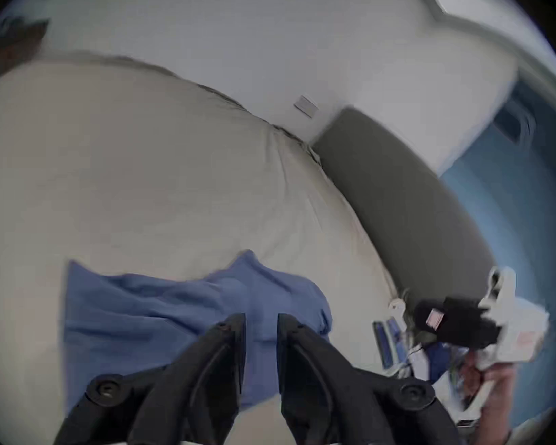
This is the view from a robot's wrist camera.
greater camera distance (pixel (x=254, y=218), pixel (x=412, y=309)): pixel (x=412, y=309)
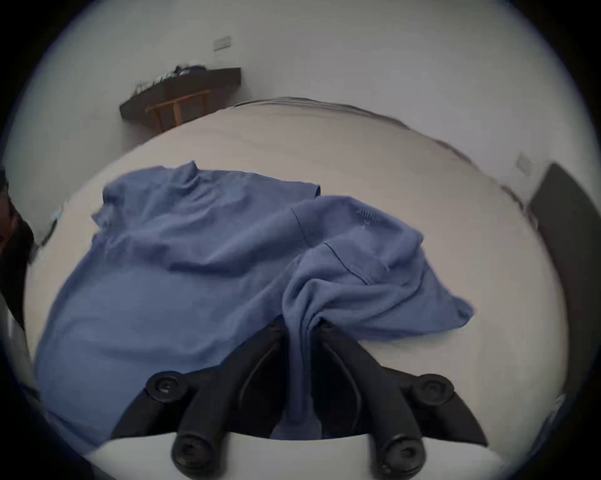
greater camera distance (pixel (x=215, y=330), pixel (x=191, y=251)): pixel (x=191, y=251)
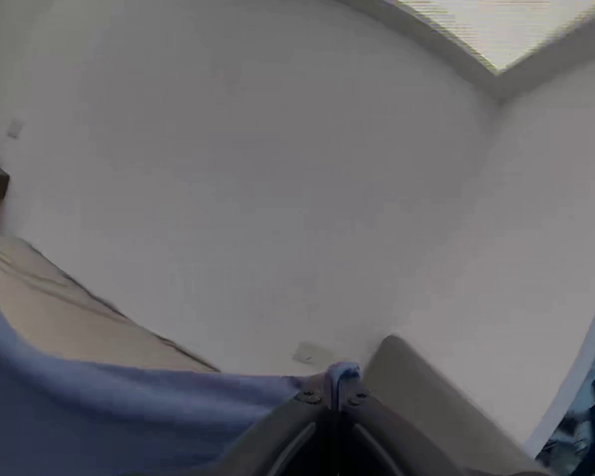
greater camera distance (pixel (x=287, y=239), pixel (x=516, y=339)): pixel (x=287, y=239)
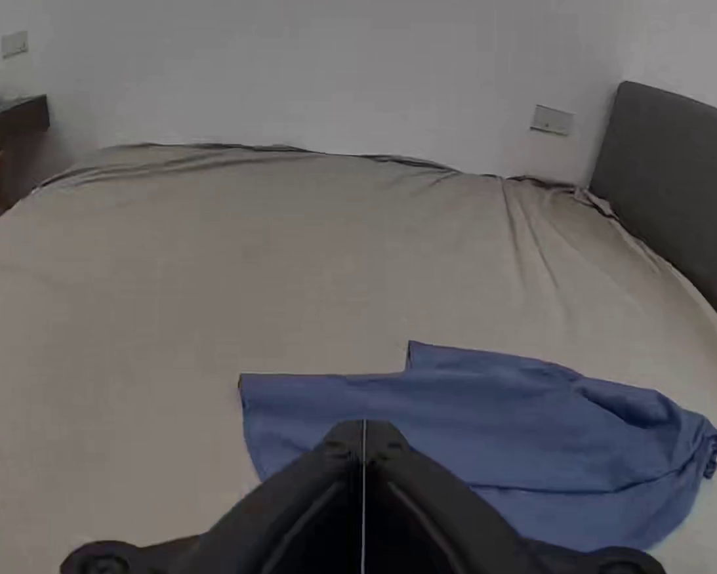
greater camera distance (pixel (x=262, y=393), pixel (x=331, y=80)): pixel (x=331, y=80)
